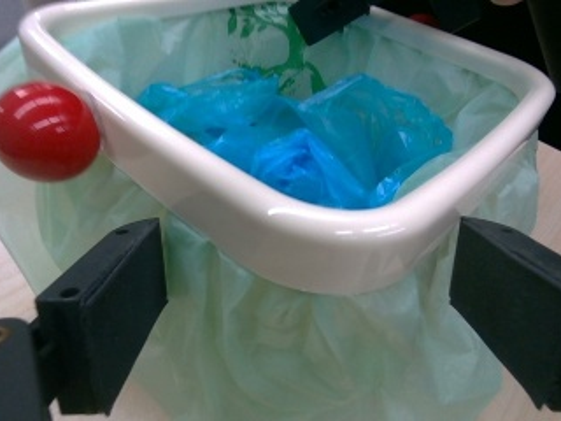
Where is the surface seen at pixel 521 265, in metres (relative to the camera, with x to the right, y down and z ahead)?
(0.047, 0.011, 0.073)

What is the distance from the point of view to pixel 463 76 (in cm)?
17.4

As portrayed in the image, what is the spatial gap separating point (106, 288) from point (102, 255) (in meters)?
0.010

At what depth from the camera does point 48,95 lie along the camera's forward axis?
0.094 m

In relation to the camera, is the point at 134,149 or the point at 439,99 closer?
the point at 134,149

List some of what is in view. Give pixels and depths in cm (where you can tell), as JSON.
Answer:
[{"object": "pale green bag", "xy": [276, 351]}, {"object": "red ball", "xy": [42, 132], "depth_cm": 9.3}]

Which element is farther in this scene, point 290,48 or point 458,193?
point 290,48

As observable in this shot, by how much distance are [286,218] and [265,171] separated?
7.1 cm

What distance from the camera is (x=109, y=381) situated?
0.070 meters

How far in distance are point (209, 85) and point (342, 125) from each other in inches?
2.83

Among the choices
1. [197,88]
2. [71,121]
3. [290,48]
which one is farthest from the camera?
[290,48]

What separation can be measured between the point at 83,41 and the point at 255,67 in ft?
0.307

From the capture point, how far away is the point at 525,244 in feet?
0.262

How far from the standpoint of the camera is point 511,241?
3.21 inches

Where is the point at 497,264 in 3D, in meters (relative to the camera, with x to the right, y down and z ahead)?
(0.046, 0.011, 0.080)

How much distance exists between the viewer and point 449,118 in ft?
0.592

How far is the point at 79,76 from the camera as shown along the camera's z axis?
0.097 metres

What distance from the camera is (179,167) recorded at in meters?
0.084
